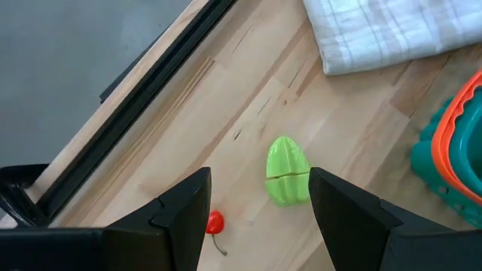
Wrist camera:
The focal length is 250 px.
What is the cherry's position relative to the fingertips, in the tool frame (centimeters)? Reply in plain English. -> 4.2 cm to the left, 13.1 cm down and 13.4 cm forward in the gripper frame.
Moving forward 30 cm along where it's aimed, does the hand stay short of the light green vegetable? True or false? -> False.
does the tool need to go right to center on the light green vegetable
True or false? -> True.
